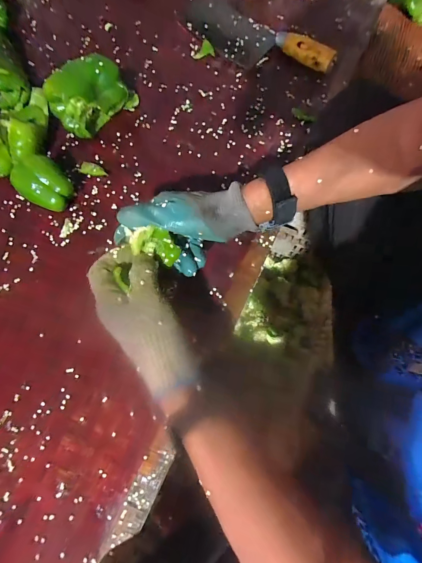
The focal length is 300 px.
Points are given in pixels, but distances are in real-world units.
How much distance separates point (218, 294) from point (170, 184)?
17.9cm

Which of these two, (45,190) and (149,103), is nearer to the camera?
(45,190)

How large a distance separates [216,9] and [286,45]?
137mm

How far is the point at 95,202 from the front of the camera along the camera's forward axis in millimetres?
438

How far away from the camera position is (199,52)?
47.9 centimetres

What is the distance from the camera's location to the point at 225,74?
47.5cm

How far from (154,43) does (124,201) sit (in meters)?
0.275

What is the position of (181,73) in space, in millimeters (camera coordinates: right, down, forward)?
(-47, -332, 474)

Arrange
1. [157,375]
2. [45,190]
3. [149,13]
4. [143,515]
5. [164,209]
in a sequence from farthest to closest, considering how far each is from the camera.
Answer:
[149,13] > [45,190] > [143,515] > [164,209] > [157,375]

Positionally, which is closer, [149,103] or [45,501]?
[45,501]

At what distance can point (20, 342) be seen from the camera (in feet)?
1.309

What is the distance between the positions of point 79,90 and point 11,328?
0.336 metres

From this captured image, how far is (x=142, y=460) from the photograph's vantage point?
36.4cm

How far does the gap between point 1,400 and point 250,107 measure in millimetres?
544

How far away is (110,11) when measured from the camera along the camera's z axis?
0.499 metres

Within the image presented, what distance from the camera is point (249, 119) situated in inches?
18.10

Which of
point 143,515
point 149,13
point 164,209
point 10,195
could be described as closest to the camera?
point 164,209

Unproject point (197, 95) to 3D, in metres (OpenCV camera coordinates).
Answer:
(-0.021, -0.293, 0.469)

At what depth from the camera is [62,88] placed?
1.322ft

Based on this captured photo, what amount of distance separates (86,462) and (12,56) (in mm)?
608

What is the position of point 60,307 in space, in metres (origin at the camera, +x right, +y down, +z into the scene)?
(-0.208, 0.036, 0.410)

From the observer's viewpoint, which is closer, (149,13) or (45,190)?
(45,190)

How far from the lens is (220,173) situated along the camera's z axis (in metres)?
0.444
